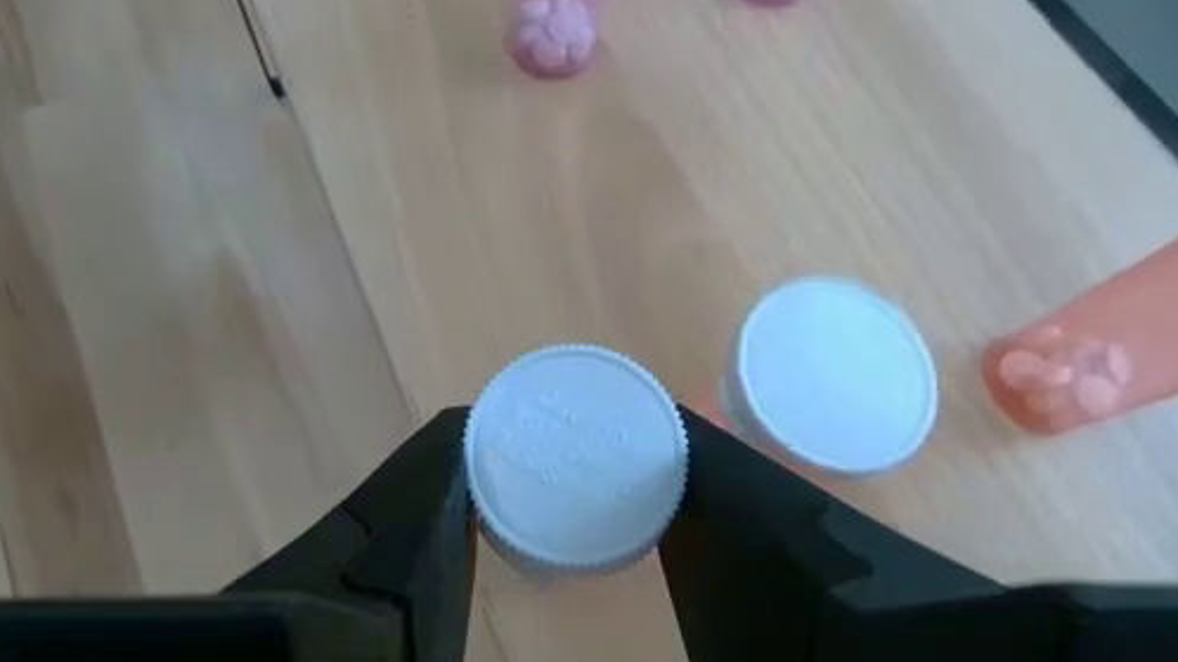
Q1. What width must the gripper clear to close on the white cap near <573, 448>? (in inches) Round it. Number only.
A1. 1

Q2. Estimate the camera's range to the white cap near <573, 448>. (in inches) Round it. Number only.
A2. 4

